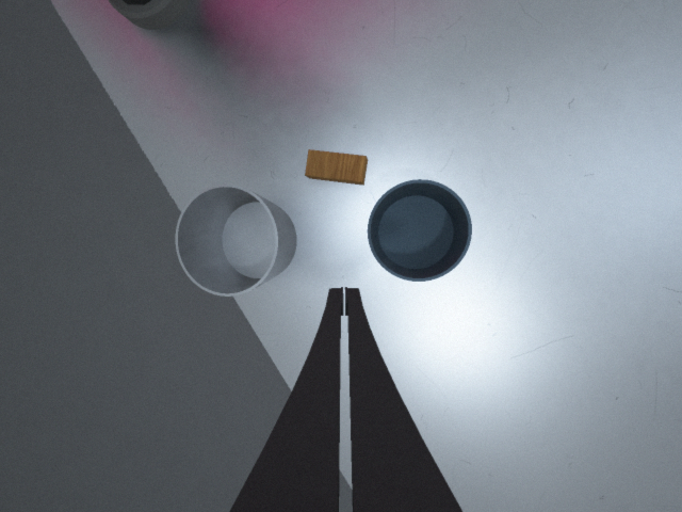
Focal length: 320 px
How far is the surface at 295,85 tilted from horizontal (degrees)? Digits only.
0
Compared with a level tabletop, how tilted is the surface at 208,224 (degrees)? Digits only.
84
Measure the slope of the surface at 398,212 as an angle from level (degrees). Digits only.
0
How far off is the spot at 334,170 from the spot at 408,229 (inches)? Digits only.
3.3
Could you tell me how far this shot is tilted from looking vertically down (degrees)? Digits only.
11
